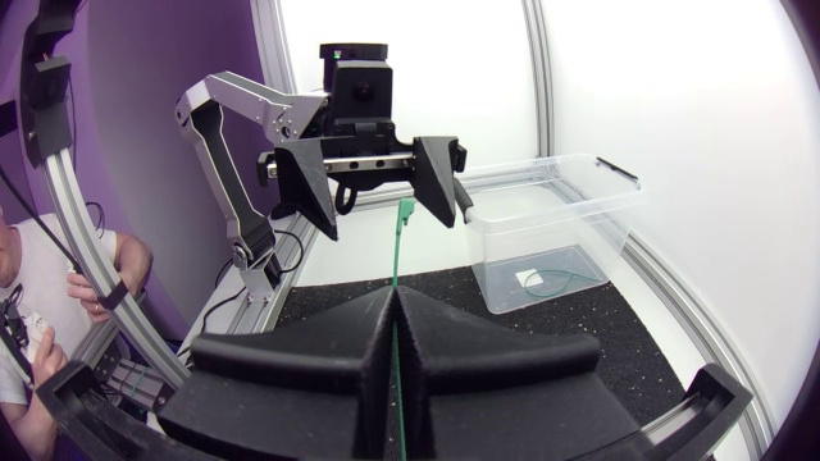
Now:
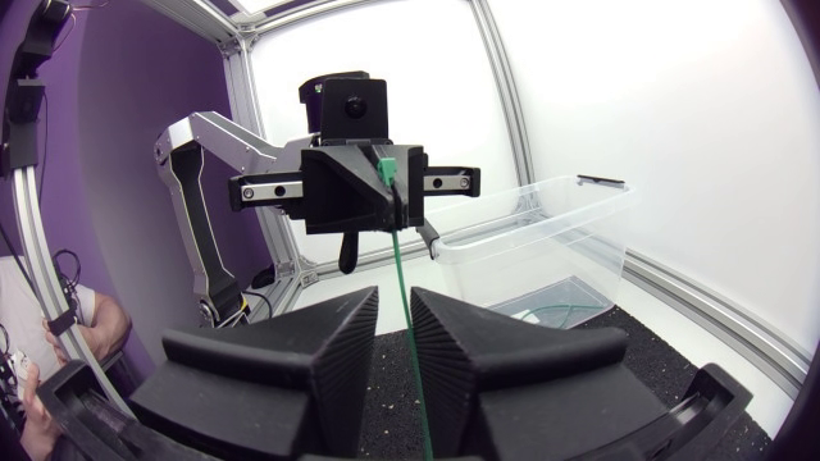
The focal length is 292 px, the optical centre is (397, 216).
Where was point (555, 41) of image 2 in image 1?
[596, 21]
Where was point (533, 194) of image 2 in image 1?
[553, 165]
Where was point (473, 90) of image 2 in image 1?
[506, 45]
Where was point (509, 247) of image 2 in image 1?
[530, 224]
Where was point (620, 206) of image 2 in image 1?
[630, 203]
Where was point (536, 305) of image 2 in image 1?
[542, 266]
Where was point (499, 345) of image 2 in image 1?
on the gripper
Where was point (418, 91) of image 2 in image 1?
[451, 40]
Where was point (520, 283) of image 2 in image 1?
[534, 252]
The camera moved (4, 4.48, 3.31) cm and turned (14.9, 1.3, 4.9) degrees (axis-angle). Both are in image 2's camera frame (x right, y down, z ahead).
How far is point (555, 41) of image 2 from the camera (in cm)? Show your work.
In image 1: (596, 21)
Lens distortion: too large to triangulate
Depth by eye ≈ 47.1 cm
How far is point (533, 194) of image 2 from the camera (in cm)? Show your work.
In image 1: (553, 165)
Lens distortion: too large to triangulate
Depth by eye ≈ 44.5 cm
